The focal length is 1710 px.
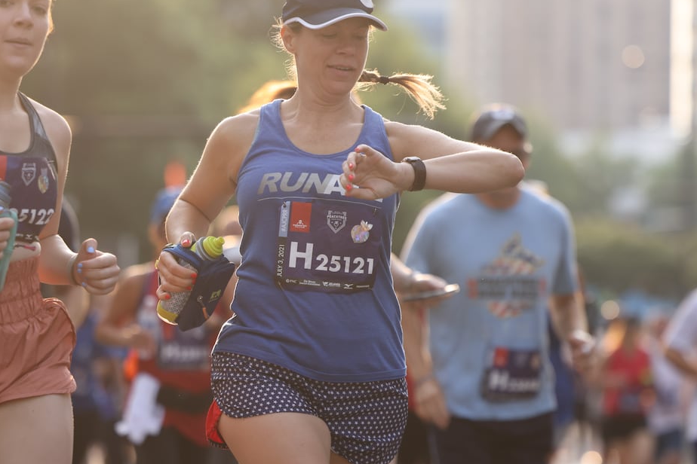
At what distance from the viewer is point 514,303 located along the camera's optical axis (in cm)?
794

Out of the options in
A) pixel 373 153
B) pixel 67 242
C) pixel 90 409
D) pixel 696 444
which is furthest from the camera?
pixel 90 409

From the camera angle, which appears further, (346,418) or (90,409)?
(90,409)

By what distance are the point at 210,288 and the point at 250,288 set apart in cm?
14

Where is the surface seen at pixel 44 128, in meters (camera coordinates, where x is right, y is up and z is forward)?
(-0.92, 0.31, 5.13)

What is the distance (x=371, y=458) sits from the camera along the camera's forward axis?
204 inches

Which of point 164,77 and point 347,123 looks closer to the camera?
point 347,123

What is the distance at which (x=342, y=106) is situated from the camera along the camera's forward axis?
5325 mm

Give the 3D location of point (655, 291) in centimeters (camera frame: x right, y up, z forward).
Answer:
(769, -150, 4310)

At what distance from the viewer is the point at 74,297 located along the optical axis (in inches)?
245

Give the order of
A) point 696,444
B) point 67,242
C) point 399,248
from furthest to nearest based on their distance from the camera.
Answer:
point 399,248, point 696,444, point 67,242

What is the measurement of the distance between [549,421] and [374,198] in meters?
3.42

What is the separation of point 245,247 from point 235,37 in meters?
51.8

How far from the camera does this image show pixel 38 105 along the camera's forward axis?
5273mm

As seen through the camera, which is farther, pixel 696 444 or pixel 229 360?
pixel 696 444

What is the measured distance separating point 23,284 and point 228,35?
49536 mm

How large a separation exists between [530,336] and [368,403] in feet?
9.46

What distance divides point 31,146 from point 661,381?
15222 mm

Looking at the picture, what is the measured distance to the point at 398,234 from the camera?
47.8m

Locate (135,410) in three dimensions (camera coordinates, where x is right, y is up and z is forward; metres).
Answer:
(-1.14, -0.96, 9.09)

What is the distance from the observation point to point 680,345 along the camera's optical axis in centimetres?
1206

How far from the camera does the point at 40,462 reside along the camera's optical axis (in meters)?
4.76

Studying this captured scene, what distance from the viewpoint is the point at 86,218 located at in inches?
1672
